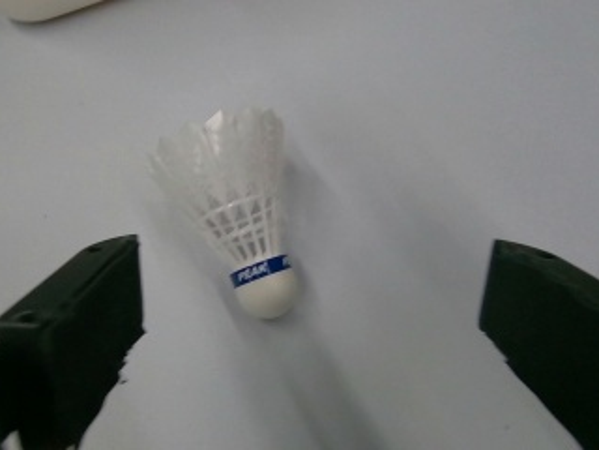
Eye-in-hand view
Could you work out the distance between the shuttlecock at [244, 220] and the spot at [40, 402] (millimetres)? approx 118 millimetres
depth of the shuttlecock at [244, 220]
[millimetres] That's 173 millimetres.
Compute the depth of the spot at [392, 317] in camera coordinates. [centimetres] About 17.8 centimetres from the camera.
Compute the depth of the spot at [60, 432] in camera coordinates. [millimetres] I'd estimate 62 millimetres.
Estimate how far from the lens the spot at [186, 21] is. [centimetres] I'd estimate 26.1 centimetres.
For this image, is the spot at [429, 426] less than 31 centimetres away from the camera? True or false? true
